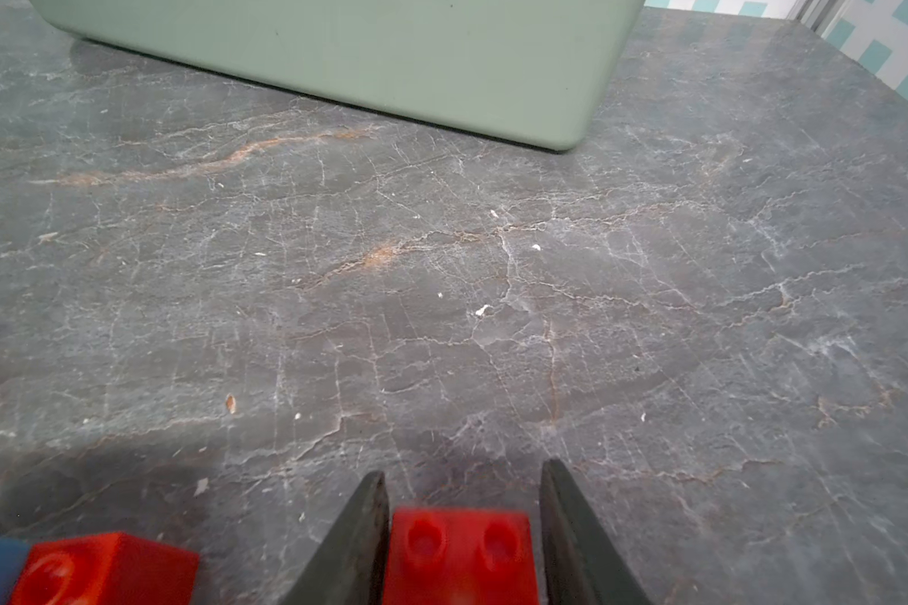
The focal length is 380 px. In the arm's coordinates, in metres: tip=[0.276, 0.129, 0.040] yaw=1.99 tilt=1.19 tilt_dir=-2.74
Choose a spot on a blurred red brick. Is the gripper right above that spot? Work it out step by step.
Blurred red brick: at (456, 567)
Where the gripper would land: (457, 530)
Offset right in the picture ≈ -0.002 m
Offset up in the picture ≈ -0.015 m
Picture right, in the arm's axes = (cos(yaw), sin(yaw)) = (cos(1.99), sin(1.99)) = (-0.407, 0.913)
Picture up, in the arm's axes = (-sin(yaw), cos(yaw)) = (-0.913, -0.407)
Move = offset right × picture right + offset up × picture up = -0.002 × (-0.407, 0.913) + (-0.015) × (-0.913, -0.407) = (0.015, 0.004) m
New position = tip + move = (0.276, 0.129) + (0.015, 0.004) = (0.291, 0.133) m
Distance to move = √(0.015² + 0.004²) = 0.016 m
Lined up (within 0.02 m)? 0.016 < 0.02, so yes
